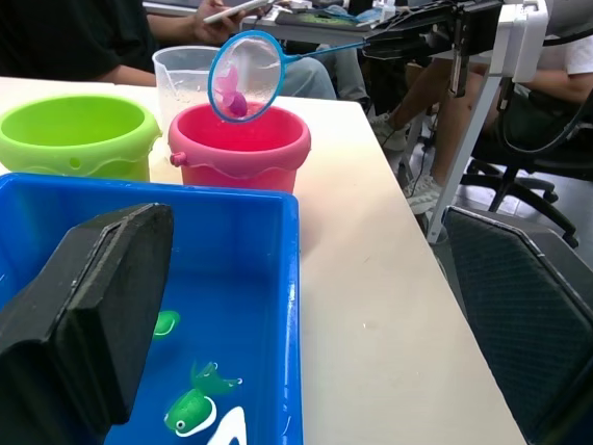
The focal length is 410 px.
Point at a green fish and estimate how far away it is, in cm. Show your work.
Pixel: (194, 413)
Edges: (179, 435), (217, 374)
Span in the image = sqrt((217 - 179)^2 + (435 - 374)^2) = 72 px
Real span ≈ 3.6 cm
Depth = focal length * real span / span in the image = 410 * 3.6 / 72 = 20.5 cm
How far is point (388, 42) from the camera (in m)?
0.335
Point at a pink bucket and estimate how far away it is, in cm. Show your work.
Pixel: (260, 153)
Edges: (169, 141), (308, 151)
Span in the image = sqrt((308 - 169)^2 + (151 - 141)^2) = 139 px
Real span ≈ 10.4 cm
Depth = focal length * real span / span in the image = 410 * 10.4 / 139 = 30.7 cm
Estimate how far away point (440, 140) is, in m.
1.413
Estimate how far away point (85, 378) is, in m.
0.061
